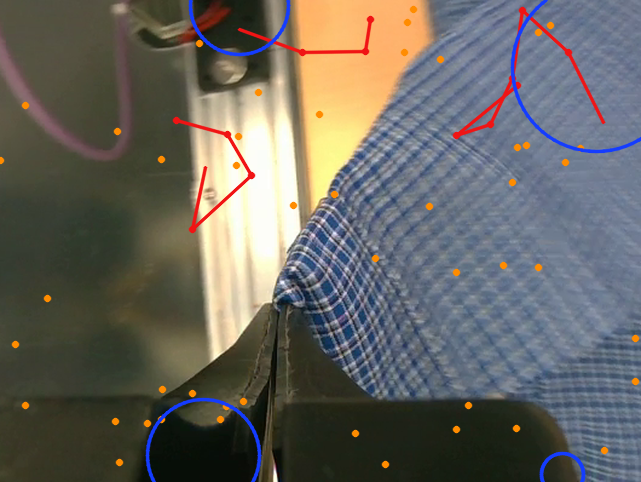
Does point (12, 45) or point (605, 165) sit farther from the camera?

point (12, 45)

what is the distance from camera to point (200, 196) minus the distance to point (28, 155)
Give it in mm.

-74

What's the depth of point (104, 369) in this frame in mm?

429

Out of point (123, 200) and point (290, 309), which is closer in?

point (290, 309)

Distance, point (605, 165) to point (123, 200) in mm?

370

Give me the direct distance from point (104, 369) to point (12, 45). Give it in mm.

350

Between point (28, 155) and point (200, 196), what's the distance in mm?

216

